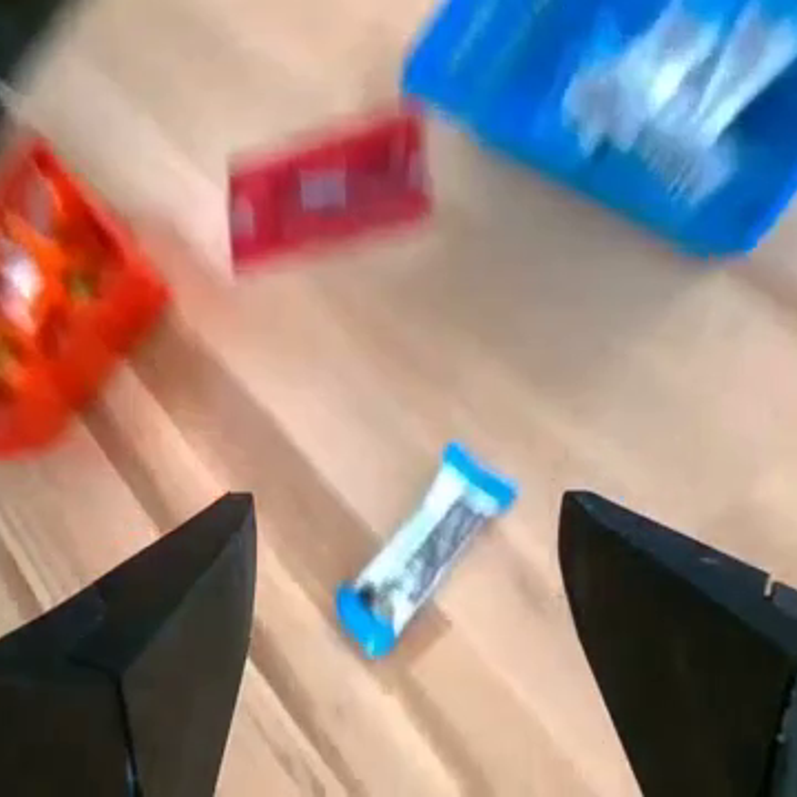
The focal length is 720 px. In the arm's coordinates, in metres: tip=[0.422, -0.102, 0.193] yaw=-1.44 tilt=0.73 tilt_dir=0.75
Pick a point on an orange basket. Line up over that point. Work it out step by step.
Orange basket: pixel (38, 302)
Spot straight below the gripper: (612, 541)
Offset right in the picture ≈ -0.260 m
Offset up in the picture ≈ 0.120 m
Picture right, in the arm's axes = (cos(yaw), sin(yaw)) = (cos(-1.44), sin(-1.44)) = (0.130, -0.991)
Picture up, in the arm's axes = (-sin(yaw), cos(yaw)) = (0.991, 0.130)
Move = offset right · picture right + offset up · picture up = -0.260 · (0.130, -0.991) + 0.120 · (0.991, 0.130) = (0.085, 0.273) m
New position = tip + move = (0.422, -0.102) + (0.085, 0.273) = (0.507, 0.171) m
Length of the move = √(0.085² + 0.273²) = 0.286 m
Already lined up (within 0.02 m)? 0.286 ≥ 0.02, so no
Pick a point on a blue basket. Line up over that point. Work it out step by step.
Blue basket: pixel (497, 56)
Spot straight below the gripper: (612, 541)
Offset right in the picture ≈ -0.029 m
Offset up in the picture ≈ 0.210 m
Picture right, in the arm's axes = (cos(yaw), sin(yaw)) = (cos(-1.44), sin(-1.44)) = (0.130, -0.991)
Picture up, in the arm's axes = (-sin(yaw), cos(yaw)) = (0.991, 0.130)
Move = offset right · picture right + offset up · picture up = -0.029 · (0.130, -0.991) + 0.210 · (0.991, 0.130) = (0.204, 0.056) m
New position = tip + move = (0.422, -0.102) + (0.204, 0.056) = (0.626, -0.046) m
Length of the move = √(0.204² + 0.056²) = 0.212 m
Already lined up (within 0.02 m)? 0.212 ≥ 0.02, so no
